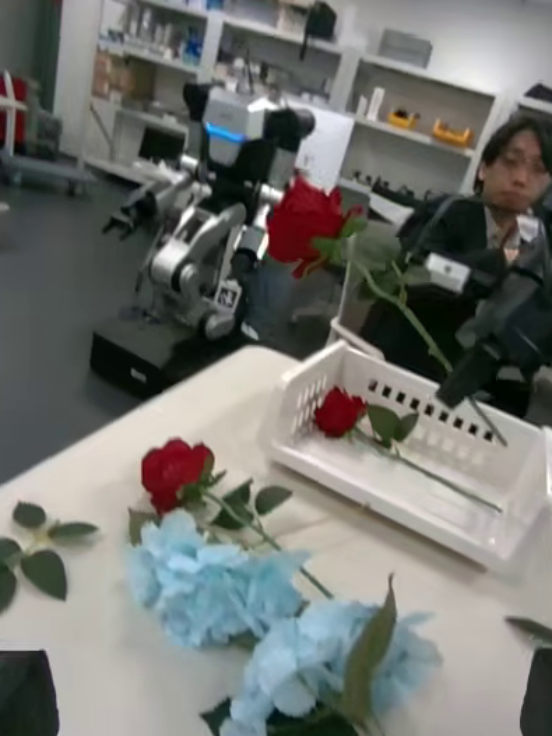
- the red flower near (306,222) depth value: 51.9 centimetres.
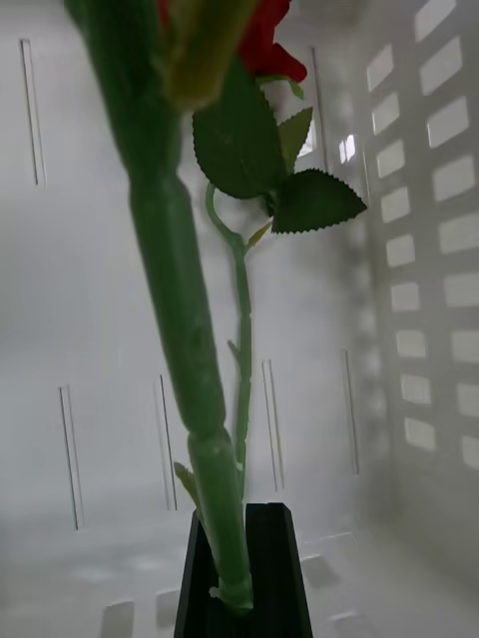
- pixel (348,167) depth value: 23.1 centimetres.
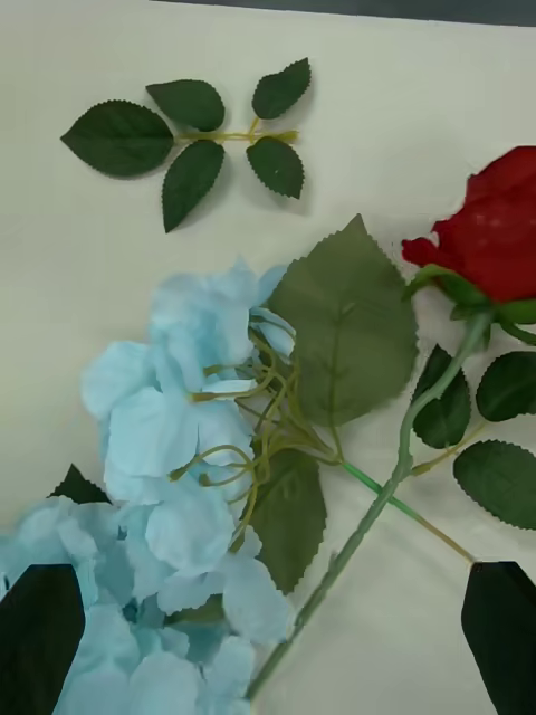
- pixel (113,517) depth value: 24.8 centimetres.
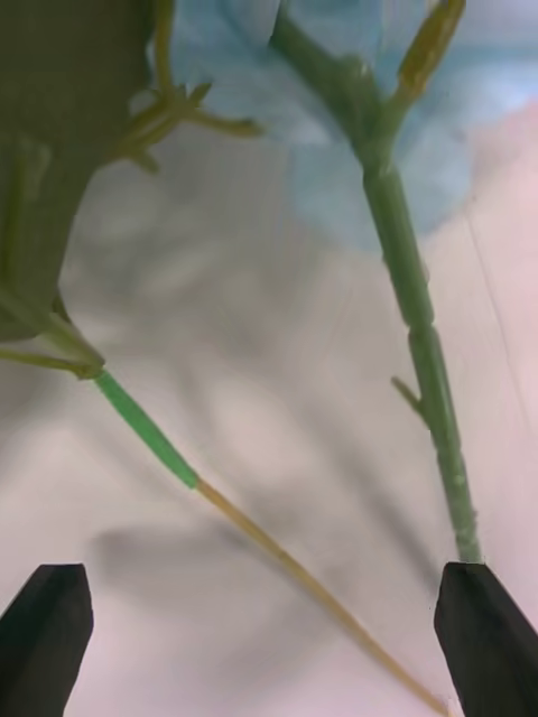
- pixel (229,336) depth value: 11.1 centimetres.
